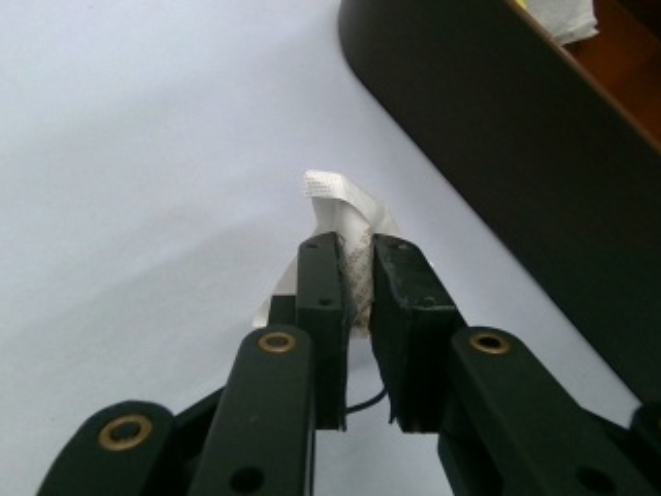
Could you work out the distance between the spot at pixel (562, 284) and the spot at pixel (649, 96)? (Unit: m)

Around 0.101 meters, point to point.

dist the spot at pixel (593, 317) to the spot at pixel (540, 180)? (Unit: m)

Straight line: 0.047 meters.

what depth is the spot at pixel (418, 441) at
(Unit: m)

0.129 meters from the camera.

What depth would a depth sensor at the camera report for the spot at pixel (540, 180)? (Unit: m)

I'd say 0.124 meters.

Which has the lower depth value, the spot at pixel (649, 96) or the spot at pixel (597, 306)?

the spot at pixel (597, 306)

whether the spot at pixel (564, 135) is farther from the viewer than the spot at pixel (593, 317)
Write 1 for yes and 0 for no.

0

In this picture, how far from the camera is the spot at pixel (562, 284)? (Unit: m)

I'd estimate 0.140 meters.

